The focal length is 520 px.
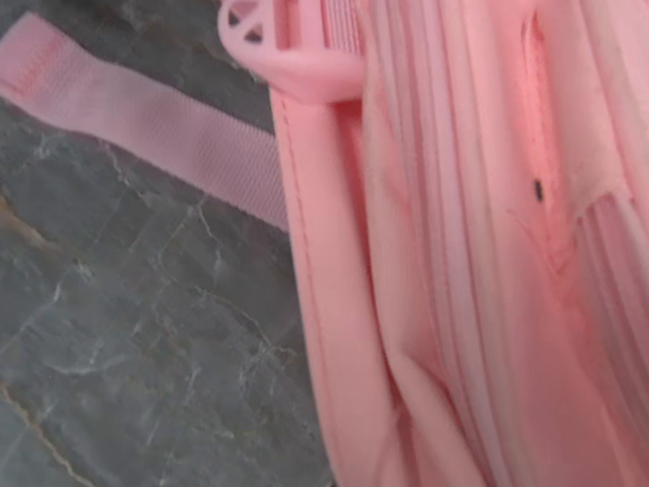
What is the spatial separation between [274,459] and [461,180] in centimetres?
7.6

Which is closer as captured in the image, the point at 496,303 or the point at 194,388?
the point at 496,303

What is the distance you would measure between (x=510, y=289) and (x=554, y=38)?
0.158 ft

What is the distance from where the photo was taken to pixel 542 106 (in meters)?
0.100

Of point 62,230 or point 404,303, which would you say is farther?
point 62,230

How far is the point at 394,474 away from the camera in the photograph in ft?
0.292

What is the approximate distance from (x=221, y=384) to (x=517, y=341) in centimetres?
7.5

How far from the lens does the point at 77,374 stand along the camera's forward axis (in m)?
0.128

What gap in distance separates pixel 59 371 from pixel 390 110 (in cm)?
9.7

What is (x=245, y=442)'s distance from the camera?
12.4 cm

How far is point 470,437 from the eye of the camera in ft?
0.283

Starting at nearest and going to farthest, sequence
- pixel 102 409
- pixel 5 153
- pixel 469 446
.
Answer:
pixel 469 446, pixel 102 409, pixel 5 153

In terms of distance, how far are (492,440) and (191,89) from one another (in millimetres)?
132

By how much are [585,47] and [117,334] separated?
12.0 centimetres

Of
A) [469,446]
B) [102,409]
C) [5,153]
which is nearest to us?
[469,446]

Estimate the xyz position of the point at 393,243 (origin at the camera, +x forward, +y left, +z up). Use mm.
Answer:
(99, -13, 0)

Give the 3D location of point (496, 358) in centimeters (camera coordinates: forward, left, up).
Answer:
(8.6, -2.9, -1.8)

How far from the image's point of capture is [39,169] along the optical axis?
15.1cm

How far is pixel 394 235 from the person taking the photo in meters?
0.099

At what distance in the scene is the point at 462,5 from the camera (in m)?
0.100

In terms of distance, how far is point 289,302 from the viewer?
0.463 feet

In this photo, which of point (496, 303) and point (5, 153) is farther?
point (5, 153)

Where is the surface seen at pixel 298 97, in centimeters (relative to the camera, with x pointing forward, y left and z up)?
(11.4, 0.5, 2.8)
